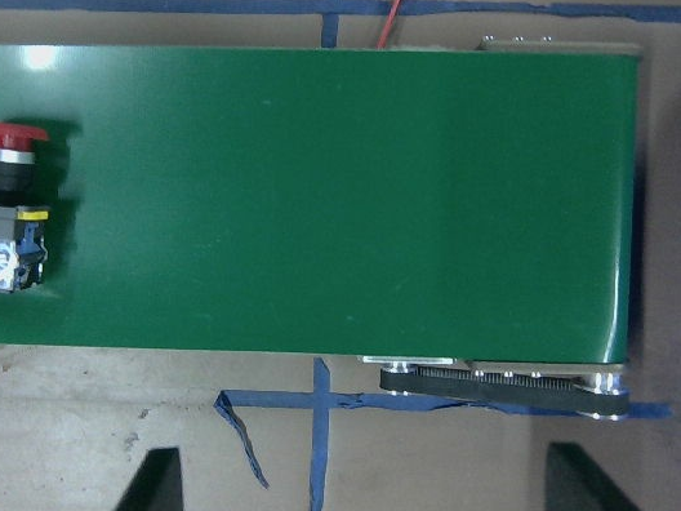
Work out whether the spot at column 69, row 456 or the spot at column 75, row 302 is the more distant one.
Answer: That would be the spot at column 69, row 456.
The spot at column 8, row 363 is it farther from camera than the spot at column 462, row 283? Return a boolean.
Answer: true
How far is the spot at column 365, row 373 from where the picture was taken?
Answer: Estimated at 14.7 in.
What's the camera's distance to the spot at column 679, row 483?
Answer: Somewhere near 15.0 in.
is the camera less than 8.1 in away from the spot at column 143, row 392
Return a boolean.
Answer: false
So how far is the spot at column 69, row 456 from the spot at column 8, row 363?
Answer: About 2.8 in, straight-line.
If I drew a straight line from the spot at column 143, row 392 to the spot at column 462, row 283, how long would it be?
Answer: 8.3 in or so.
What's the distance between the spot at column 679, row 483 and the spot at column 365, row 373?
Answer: Approximately 8.1 in.
